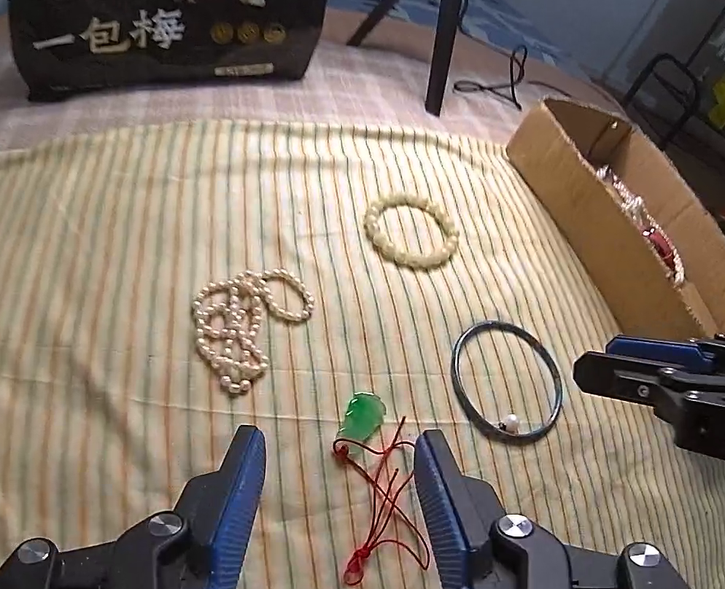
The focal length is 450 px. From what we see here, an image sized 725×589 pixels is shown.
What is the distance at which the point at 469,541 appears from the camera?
70 mm

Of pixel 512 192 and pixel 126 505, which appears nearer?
pixel 126 505

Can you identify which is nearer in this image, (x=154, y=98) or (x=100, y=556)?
(x=100, y=556)

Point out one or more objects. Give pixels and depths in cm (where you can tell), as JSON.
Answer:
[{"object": "cardboard box", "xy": [590, 208], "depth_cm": 28.9}, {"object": "dark bangle", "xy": [506, 380]}, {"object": "black printed bag", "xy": [165, 4], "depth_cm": 24.9}, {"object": "cream bead bracelet", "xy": [411, 228]}, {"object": "red cord", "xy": [343, 449]}, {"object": "black tripod", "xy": [444, 12], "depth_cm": 33.7}]

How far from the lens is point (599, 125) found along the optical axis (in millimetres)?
378

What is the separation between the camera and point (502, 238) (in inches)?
11.75

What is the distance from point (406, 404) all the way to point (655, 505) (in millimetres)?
183

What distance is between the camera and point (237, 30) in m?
0.286

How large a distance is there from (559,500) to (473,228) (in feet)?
0.589

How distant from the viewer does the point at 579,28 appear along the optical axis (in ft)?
5.406

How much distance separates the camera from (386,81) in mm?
388

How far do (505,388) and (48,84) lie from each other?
37.6cm

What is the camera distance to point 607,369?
0.174 m

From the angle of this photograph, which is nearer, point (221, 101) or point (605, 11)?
point (221, 101)

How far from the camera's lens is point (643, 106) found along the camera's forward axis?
1.887m

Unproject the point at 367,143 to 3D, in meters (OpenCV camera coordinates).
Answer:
(0.004, -0.109, 0.310)

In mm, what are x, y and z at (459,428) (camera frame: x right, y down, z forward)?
(47, 64, 208)

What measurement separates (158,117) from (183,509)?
0.276 m
